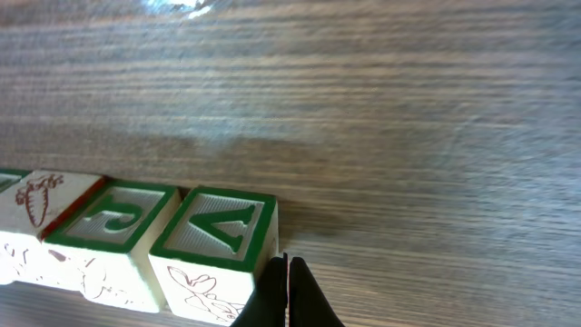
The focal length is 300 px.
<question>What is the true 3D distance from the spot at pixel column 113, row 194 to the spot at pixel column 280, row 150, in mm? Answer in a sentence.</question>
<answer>The segment joining the spot at pixel column 113, row 194 and the spot at pixel column 280, row 150 has a length of 60 mm.</answer>
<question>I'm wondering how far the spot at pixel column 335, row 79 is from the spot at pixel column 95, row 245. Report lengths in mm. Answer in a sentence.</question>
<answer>The direct distance between the spot at pixel column 95, row 245 and the spot at pixel column 335, row 79 works out to 79 mm.</answer>
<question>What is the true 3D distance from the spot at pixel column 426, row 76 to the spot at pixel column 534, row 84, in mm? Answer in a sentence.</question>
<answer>The spot at pixel column 534, row 84 lies at a distance from the spot at pixel column 426, row 76 of about 22 mm.</answer>
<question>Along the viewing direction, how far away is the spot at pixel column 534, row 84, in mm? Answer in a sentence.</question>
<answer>The image puts the spot at pixel column 534, row 84 at a depth of 63 mm.</answer>
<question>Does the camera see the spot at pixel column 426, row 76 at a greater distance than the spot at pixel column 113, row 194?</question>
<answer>Nope</answer>
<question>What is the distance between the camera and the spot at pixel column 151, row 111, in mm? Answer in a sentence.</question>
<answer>The estimated depth of the spot at pixel column 151, row 111 from the camera is 86 mm.</answer>
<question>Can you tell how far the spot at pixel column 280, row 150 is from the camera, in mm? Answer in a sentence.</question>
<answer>The range from the camera to the spot at pixel column 280, row 150 is 85 mm.</answer>
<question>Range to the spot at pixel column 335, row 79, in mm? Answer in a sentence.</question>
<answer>Relative to the camera, the spot at pixel column 335, row 79 sits at a depth of 71 mm.</answer>
